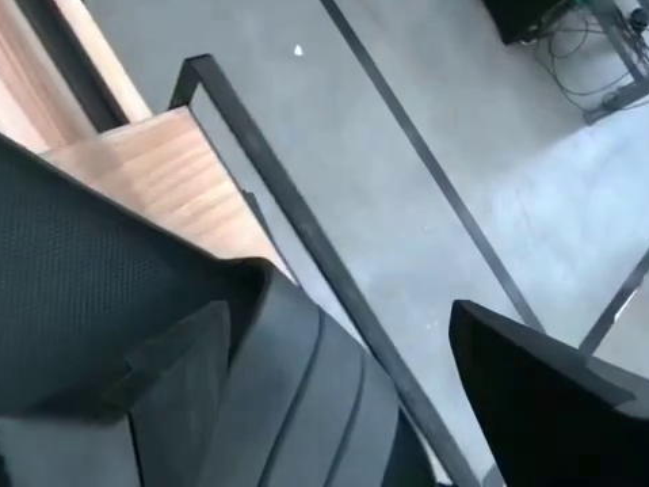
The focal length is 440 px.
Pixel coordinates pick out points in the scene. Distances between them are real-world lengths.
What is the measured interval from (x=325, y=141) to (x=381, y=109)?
0.34 m

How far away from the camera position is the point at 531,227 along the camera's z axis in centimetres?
206.9

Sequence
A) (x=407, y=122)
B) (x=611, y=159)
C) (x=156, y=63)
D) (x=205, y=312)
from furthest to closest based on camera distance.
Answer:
(x=611, y=159) → (x=407, y=122) → (x=156, y=63) → (x=205, y=312)

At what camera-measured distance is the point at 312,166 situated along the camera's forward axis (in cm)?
153.0

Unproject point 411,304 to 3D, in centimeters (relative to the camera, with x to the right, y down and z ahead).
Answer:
(30.5, 21.6, 157.8)

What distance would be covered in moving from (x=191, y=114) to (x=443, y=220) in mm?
1677

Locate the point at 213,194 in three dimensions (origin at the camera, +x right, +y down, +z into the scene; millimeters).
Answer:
(-48, -21, 190)

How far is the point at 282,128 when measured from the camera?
1.51 meters

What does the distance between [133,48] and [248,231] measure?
138.4 cm

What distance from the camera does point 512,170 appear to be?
6.966 ft

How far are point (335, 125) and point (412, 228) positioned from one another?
1.582 ft

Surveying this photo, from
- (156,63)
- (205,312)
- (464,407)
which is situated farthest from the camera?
(464,407)

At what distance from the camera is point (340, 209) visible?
5.045 ft

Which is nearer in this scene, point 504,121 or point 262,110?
point 262,110

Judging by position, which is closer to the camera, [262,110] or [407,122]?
[262,110]

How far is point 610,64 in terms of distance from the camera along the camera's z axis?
269.6cm

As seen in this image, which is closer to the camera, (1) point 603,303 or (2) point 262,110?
(2) point 262,110

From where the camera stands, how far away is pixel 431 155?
1.85 m

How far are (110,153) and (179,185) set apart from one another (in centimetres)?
2.9

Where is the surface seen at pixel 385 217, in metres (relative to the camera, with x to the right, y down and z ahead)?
(0.221, -0.095, 1.633)

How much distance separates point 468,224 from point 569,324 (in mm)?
689

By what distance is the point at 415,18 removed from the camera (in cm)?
207.8

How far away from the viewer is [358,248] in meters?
1.53
